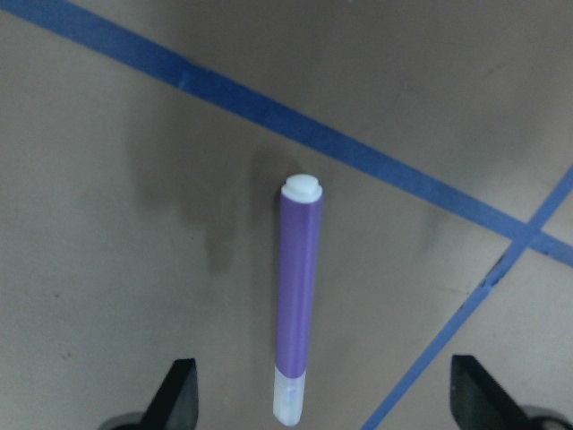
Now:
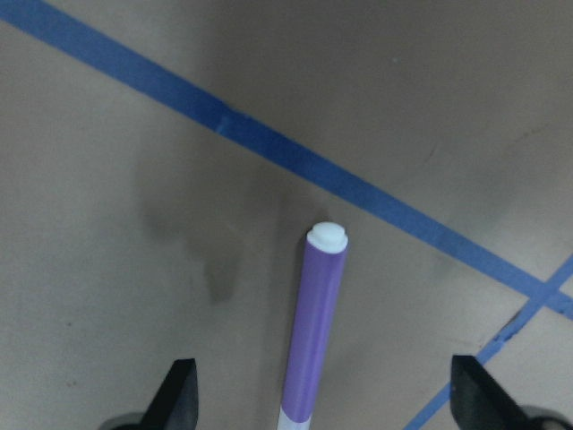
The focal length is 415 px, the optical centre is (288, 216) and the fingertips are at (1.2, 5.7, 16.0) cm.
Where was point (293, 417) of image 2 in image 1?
[287, 373]
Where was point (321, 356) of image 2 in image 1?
[308, 310]
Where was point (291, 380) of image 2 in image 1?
[281, 336]
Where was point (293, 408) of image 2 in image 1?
[286, 365]
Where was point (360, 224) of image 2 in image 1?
[334, 174]
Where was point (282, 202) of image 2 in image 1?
[252, 156]
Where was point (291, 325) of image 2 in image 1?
[276, 282]
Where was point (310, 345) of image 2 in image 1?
[295, 299]
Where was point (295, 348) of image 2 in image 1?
[281, 304]
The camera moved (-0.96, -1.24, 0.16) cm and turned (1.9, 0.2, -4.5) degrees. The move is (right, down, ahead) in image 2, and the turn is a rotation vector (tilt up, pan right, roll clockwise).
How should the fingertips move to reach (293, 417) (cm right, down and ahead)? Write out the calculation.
In image 1: (287, 373)
Lens distortion: small
Corrected for the turn = (287, 373) rotated by (-1.9, -0.2, 4.5) degrees = (273, 388)
Shift in y = 388 - 417 = -29 px
Pixels from centre = 388 - 216 = 172 px
Depth = (focal length * move down - pixels from centre * move ahead) / shift = (415 * (-1.24) - 172 * 0.16) / (-29) = (-514.6 - 27.52) / (-29) = -542.12 / (-29) = 18.7 cm
Right of the camera = (x - centre x) * depth / focal length = (293 - 288) * 18.7 / 415 = 0.2 cm
Down from the camera = (y - centre y) * depth / focal length = (417 - 216) * 18.7 / 415 = 9.1 cm
From the fingertips = (right, down, depth) - fingertips = (0.2, 9.1, 18.7) - (1.2, 5.7, 16.0) = (-1.0, 3.4, 2.7) cm
Between the fingers? no
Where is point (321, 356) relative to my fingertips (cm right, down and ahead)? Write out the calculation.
In image 1: (308, 310)
Lens distortion: small
Corrected for the turn = (308, 310) rotated by (-1.9, -0.2, 4.5) degrees = (299, 326)
Shift in y = 326 - 356 = -30 px
Pixels from centre = 326 - 216 = 110 px
Depth = (focal length * move down - pixels from centre * move ahead) / shift = (415 * (-1.24) - 110 * 0.16) / (-30) = (-514.6 - 17.6) / (-30) = -532.2 / (-30) = 17.7 cm
Right of the camera = (x - centre x) * depth / focal length = (321 - 288) * 17.7 / 415 = 1.4 cm
Down from the camera = (y - centre y) * depth / focal length = (356 - 216) * 17.7 / 415 = 6.0 cm
From the fingertips = (right, down, depth) - fingertips = (1.4, 6.0, 17.7) - (1.2, 5.7, 16.0) = (0.2, 0.3, 1.7) cm
Between the fingers? no
